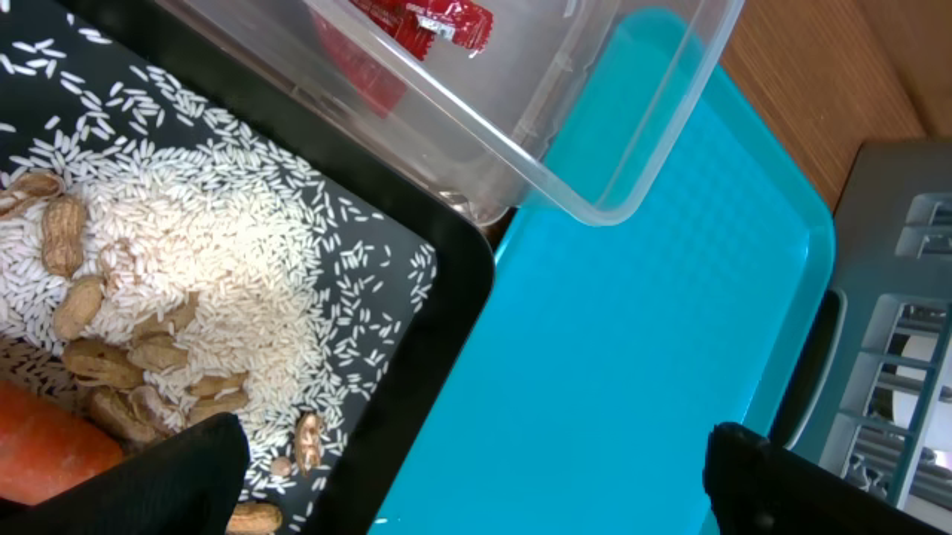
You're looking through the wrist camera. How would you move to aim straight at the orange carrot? Left by 140 millimetres / down by 53 millimetres.
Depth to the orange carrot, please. 160 millimetres.
